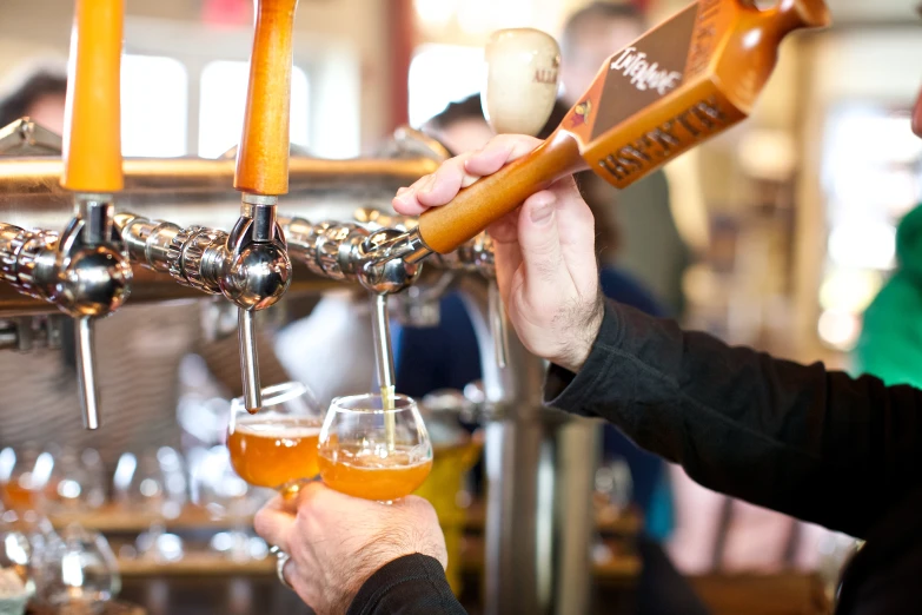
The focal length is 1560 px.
The real-world distance between the black jacket cuff at (591, 371) and the stemmed beer glass at (276, 438) is approximately 0.24m.
The physical width of the metal pipe at (87, 371) comes out to 0.01m.
At its longest, the metal pipe at (87, 371) measures roughly 0.06m.
For the metal pipe at (87, 371) versus the stemmed beer glass at (276, 438), the deeper object is the stemmed beer glass.
A gripper closing on the tulip beer glass at (375, 448) needs an opening of about 0.07m.
A grasp on the stemmed beer glass at (276, 438) requires a jaw opening of about 0.08m.
